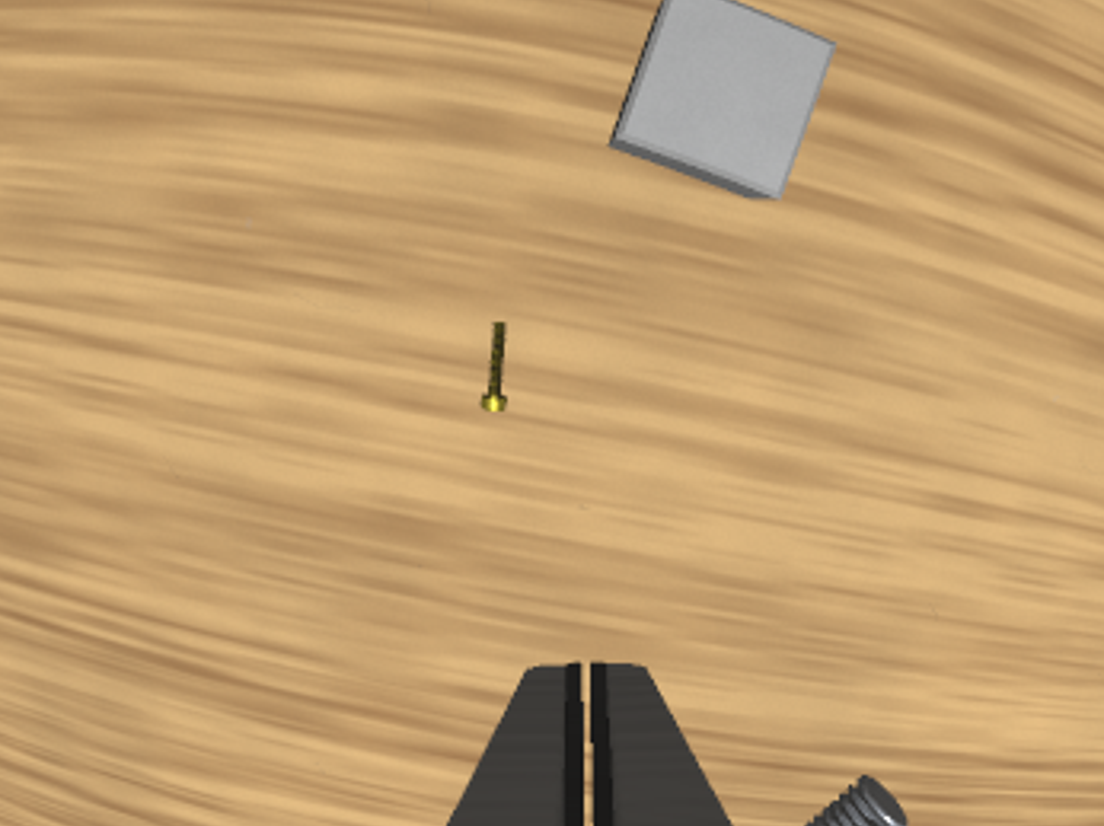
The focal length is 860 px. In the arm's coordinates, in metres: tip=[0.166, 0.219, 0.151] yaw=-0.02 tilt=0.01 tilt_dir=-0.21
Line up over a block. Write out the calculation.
Block: at (722, 94)
Going straight down, the gripper lands at: (578, 463)
Offset right in the picture ≈ 0.026 m
Offset up in the picture ≈ 0.079 m
Picture right, in the arm's axes = (cos(yaw), sin(yaw)) = (cos(-0.02), sin(-0.02)) = (1.000, -0.020)
Picture up, in the arm's axes = (-sin(yaw), cos(yaw)) = (0.020, 1.000)
Move = offset right × picture right + offset up × picture up = 0.026 × (1.000, -0.020) + 0.079 × (0.020, 1.000) = (0.028, 0.078) m
New position = tip + move = (0.166, 0.219) + (0.028, 0.078) = (0.194, 0.297) m
Length of the move = √(0.028² + 0.078²) = 0.083 m
Lined up before the move (within 0.02 m)? 0.083 ≥ 0.02, so no
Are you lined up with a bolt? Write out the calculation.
Bolt: at (492, 393)
Going straight down, the gripper lands at: (578, 463)
Offset right in the picture ≈ -0.018 m
Offset up in the picture ≈ 0.018 m
Picture right, in the arm's axes = (cos(yaw), sin(yaw)) = (cos(-0.02), sin(-0.02)) = (1.000, -0.020)
Picture up, in the arm's axes = (-sin(yaw), cos(yaw)) = (0.020, 1.000)
Move = offset right × picture right + offset up × picture up = -0.018 × (1.000, -0.020) + 0.018 × (0.020, 1.000) = (-0.018, 0.018) m
New position = tip + move = (0.166, 0.219) + (-0.018, 0.018) = (0.148, 0.237) m
Length of the move = √((-0.018)² + 0.018²) = 0.025 m
Lined up (within 0.02 m)? 0.025 ≥ 0.02, so no
